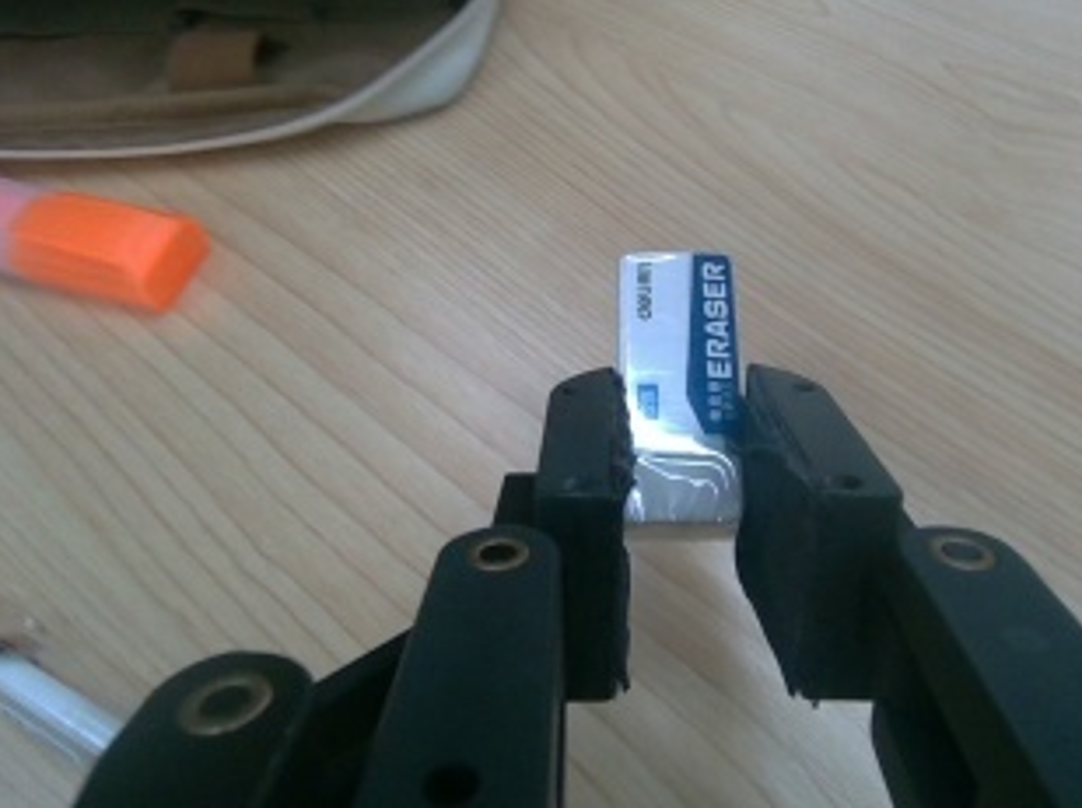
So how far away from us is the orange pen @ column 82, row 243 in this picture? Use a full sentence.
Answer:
Along the camera's viewing axis, the orange pen @ column 82, row 243 is 17.9 centimetres out.
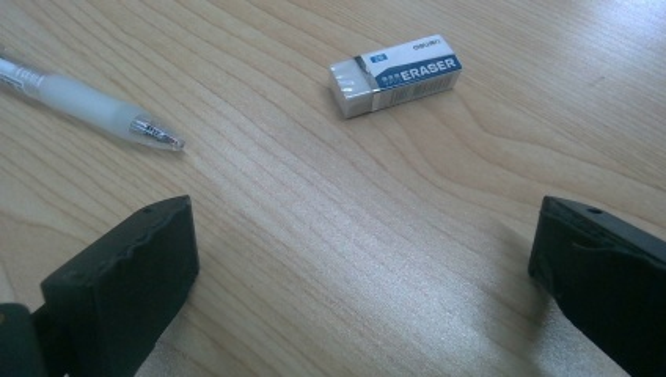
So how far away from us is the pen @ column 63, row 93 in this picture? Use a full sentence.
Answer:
Along the camera's viewing axis, the pen @ column 63, row 93 is 11.4 centimetres out.
